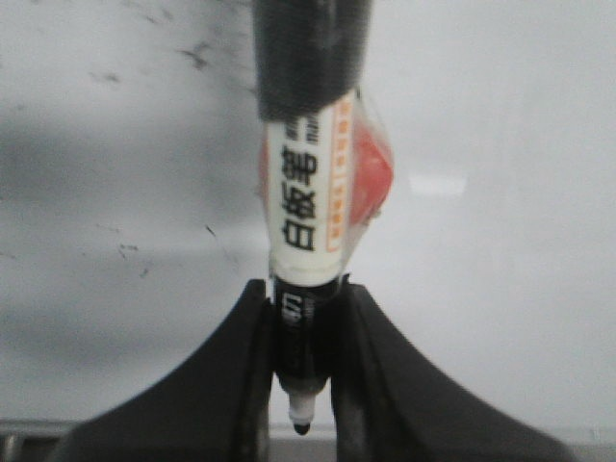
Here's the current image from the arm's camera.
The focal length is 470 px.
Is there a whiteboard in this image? yes
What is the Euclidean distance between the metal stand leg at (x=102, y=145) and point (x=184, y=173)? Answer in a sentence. This photo doesn't show any metal stand leg.
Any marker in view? yes
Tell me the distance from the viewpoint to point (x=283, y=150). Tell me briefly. Close to 8.5cm.
